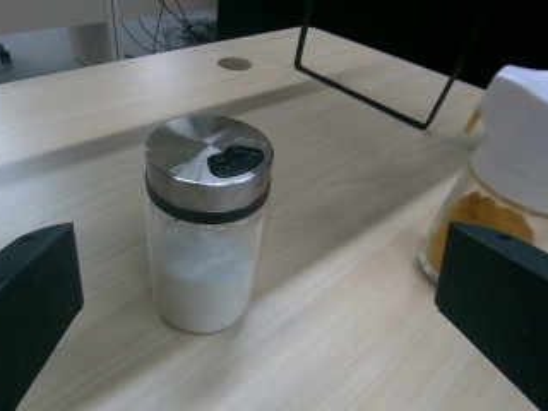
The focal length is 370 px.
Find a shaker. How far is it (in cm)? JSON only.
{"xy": [208, 226], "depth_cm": 18.5}
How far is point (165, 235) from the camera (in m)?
0.195
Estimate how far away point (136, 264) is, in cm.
28.5
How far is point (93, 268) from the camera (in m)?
0.279
